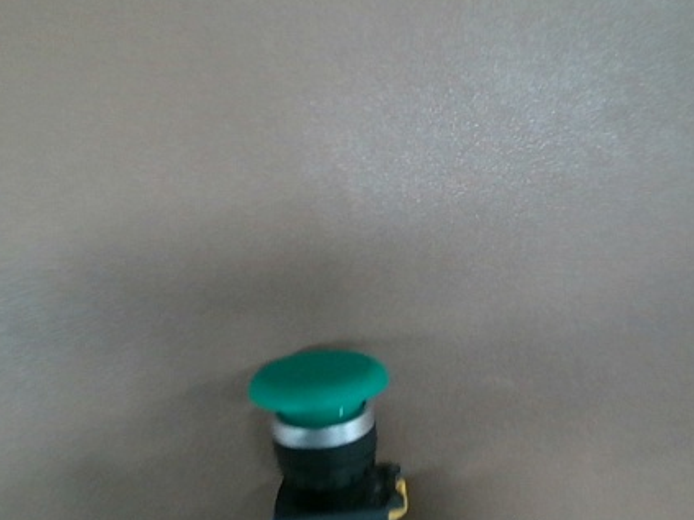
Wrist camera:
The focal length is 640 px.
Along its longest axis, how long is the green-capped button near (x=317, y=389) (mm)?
38 mm
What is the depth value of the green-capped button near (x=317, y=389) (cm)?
17.7 cm
